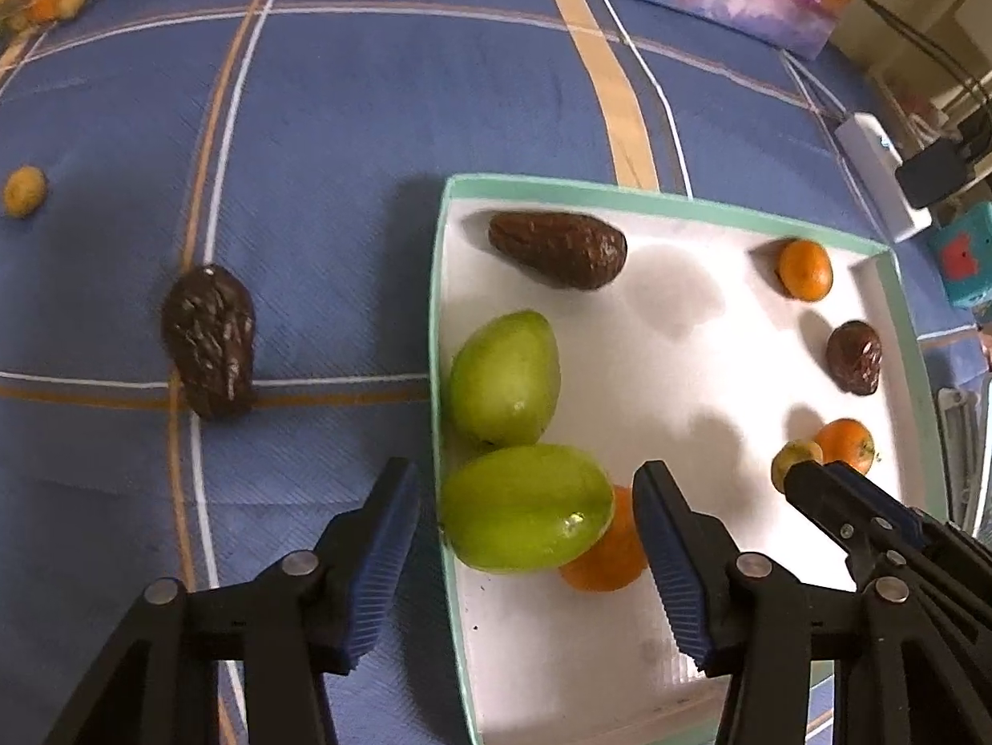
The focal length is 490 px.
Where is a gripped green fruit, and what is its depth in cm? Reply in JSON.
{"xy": [533, 507], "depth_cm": 12.5}
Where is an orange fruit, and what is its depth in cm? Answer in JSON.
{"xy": [804, 268], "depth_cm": 23.2}
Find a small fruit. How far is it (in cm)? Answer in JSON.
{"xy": [844, 441], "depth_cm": 19.8}
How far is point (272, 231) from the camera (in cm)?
18.2
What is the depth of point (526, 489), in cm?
12.7
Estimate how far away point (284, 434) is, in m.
0.161
